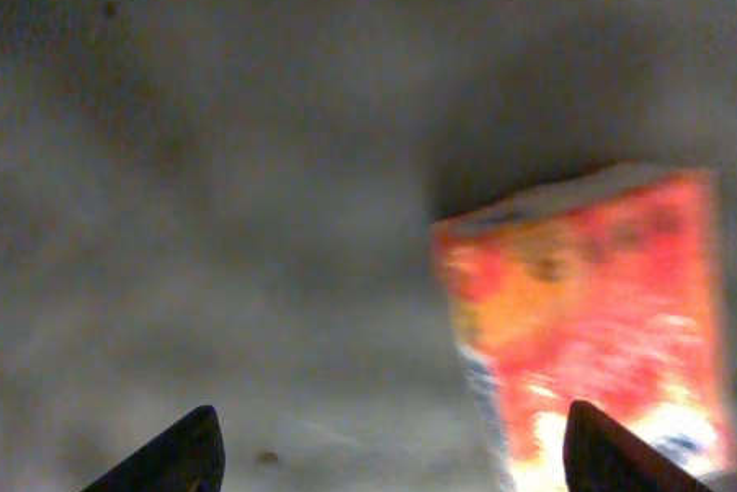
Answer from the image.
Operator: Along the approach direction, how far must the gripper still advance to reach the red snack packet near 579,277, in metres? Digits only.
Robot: 0.020
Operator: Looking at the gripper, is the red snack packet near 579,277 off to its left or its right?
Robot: right
